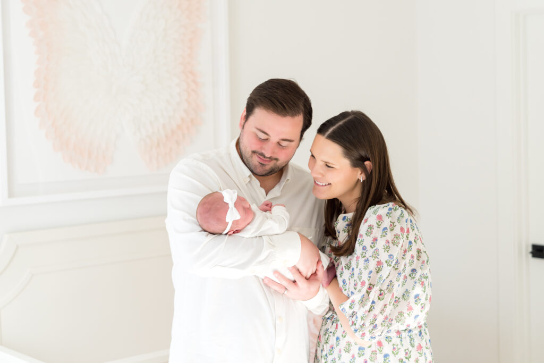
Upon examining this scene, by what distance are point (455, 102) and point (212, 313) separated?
2.14m

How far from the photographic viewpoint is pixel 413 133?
3275mm

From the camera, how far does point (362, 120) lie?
5.49 feet

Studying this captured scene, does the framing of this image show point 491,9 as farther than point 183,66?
Yes

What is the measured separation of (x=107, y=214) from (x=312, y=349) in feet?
3.29

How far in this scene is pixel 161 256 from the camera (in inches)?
90.0

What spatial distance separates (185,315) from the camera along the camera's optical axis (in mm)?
1578

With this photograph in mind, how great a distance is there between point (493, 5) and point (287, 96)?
1.77 meters

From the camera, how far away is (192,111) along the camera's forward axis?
2375mm

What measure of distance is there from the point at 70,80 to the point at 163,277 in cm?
92

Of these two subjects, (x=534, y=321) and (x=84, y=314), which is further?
(x=534, y=321)

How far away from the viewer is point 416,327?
1664 millimetres

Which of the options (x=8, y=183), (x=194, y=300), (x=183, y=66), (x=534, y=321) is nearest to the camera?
(x=194, y=300)

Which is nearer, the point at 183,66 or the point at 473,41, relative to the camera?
the point at 183,66

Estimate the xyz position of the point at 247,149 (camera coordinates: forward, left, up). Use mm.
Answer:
(1657, 77, 101)

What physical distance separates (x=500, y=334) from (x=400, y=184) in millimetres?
1005

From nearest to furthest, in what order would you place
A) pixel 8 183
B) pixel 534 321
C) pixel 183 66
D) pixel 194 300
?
pixel 194 300
pixel 8 183
pixel 183 66
pixel 534 321

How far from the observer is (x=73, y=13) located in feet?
6.63

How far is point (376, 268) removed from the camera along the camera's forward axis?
1.52 meters

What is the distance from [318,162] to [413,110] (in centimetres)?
178

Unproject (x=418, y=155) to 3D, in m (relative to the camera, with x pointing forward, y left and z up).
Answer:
(3.30, -0.93, 0.16)

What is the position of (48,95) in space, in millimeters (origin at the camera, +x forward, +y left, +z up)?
(1975, 849, 324)

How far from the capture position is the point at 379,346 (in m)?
1.61
